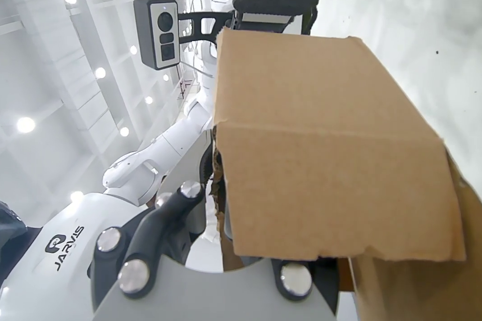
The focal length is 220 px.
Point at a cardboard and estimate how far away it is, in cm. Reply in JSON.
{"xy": [334, 165], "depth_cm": 6.1}
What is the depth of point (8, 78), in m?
3.37
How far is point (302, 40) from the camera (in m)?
0.11
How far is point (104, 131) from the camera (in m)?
4.71
